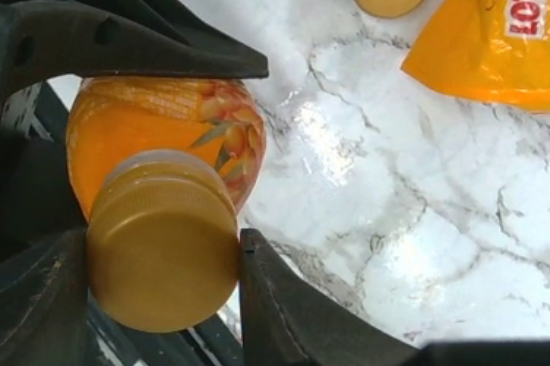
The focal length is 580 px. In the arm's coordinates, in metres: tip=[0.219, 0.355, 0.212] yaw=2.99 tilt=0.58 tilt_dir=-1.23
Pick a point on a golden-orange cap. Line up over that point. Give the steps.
Golden-orange cap: at (160, 239)
Going straight down, the gripper lands at: (166, 241)
Offset right in the image ≈ 0.001 m
Offset up in the image ≈ 0.005 m
Image right, in the arm's axes = (cos(yaw), sin(yaw)) = (cos(2.99), sin(2.99)) = (-0.989, 0.151)
Image up, in the arm's axes = (-sin(yaw), cos(yaw)) = (-0.151, -0.989)
Move = offset right * image right + offset up * image up = 0.001 * (-0.989, 0.151) + 0.005 * (-0.151, -0.989) = (-0.002, -0.005) m
New position = tip + move = (0.219, 0.355) + (-0.002, -0.005) = (0.217, 0.350) m
Length of the move = sqrt((-0.002)^2 + (-0.005)^2) = 0.005 m
Already lined up (within 0.02 m)? 0.005 < 0.02, so yes
